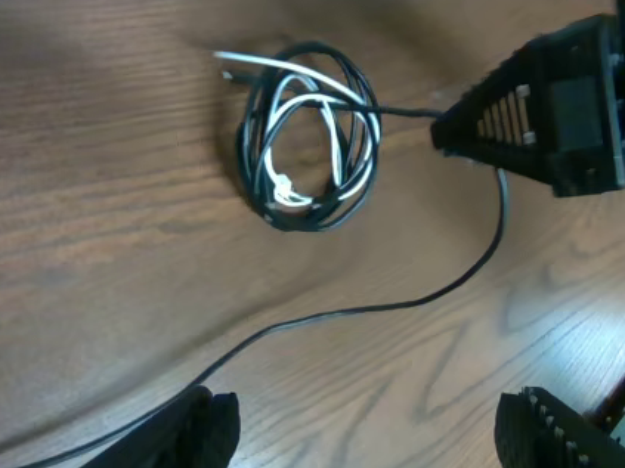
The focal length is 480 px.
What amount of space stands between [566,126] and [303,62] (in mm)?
284

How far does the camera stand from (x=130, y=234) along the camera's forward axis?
338 mm

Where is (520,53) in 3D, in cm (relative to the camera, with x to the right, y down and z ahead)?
(9.2, -8.0, 20.5)

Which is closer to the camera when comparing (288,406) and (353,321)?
(288,406)

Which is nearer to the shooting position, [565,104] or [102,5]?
[565,104]

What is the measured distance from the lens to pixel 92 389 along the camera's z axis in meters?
0.310

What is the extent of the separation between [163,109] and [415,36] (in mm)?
287

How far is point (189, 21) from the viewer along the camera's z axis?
15.24 inches

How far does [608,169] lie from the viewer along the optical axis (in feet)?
0.580

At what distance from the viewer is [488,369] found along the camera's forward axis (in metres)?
0.471

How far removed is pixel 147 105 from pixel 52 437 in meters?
0.223

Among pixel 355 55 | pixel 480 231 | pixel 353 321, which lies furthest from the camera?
pixel 480 231

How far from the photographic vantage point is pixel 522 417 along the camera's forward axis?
9.2 cm

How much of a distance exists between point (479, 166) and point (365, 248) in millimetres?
188

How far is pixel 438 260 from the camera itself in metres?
0.465

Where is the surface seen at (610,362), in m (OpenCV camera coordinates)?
(0.386, 0.167, 0.576)

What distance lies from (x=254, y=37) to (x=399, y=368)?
311 millimetres

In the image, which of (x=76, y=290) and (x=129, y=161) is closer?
(x=76, y=290)

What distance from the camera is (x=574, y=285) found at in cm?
56.6

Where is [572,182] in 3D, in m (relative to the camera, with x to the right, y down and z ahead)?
(0.110, -0.022, 0.192)

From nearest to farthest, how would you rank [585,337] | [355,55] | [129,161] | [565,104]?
[565,104], [129,161], [355,55], [585,337]

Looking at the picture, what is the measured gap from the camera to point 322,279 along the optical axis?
15.76 inches

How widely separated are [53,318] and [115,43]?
193 millimetres
